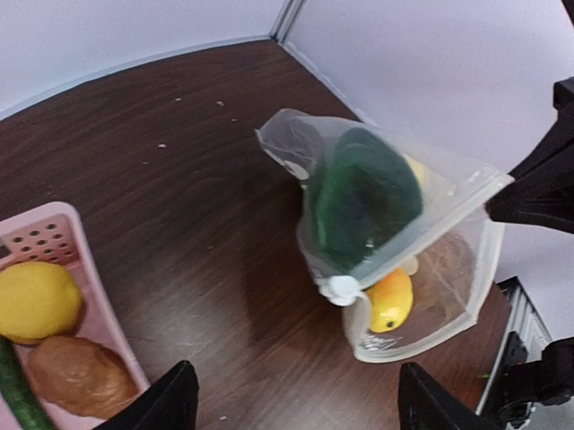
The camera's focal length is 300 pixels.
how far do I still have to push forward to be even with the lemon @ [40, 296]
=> About 56 mm, forward only.
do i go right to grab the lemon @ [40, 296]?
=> no
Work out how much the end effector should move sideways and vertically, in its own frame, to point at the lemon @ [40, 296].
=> Go 179 mm left and 23 mm down.
